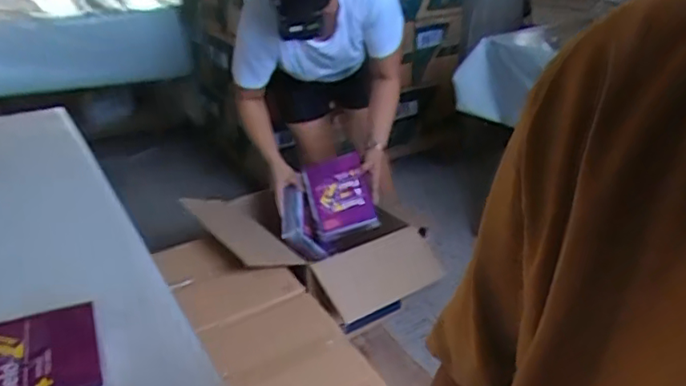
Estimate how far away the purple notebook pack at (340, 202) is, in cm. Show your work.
Opposite edges: (330, 159), (351, 233)
Physical span ≈ 20.6 cm
Span in pixels = √((351 − 330)² + (233 − 159)²) = 77 px
Focal length ≈ 590 px
Distance = focal length × physical span / span in pixels = 590 × 20.6 / 77 = 157.8 cm
